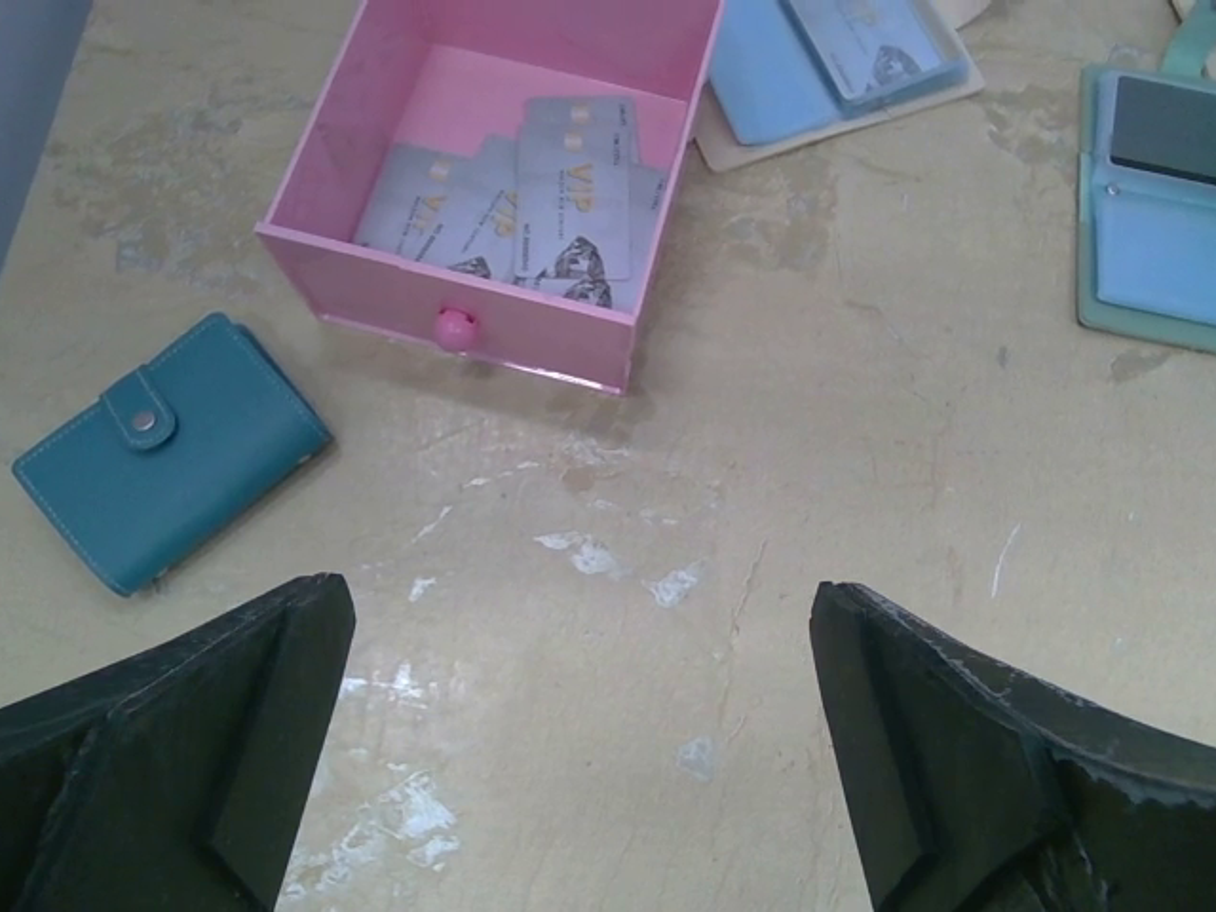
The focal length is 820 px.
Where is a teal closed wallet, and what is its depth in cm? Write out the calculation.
Position in the image: (171, 453)
Opposite edges: (65, 537), (281, 368)
Size in the image = √((281 − 65)² + (537 − 368)²) = 274 px
Physical size ≈ 10.7 cm
Depth = focal length × physical size ÷ size in the image = 820 × 10.7 ÷ 274 = 32.0 cm
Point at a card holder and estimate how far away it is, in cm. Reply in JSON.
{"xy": [1186, 211], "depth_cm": 40.8}
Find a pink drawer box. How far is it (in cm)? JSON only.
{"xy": [458, 312], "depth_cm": 33.6}
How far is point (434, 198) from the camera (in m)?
0.397
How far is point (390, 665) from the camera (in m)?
0.339
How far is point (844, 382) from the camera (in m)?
0.384
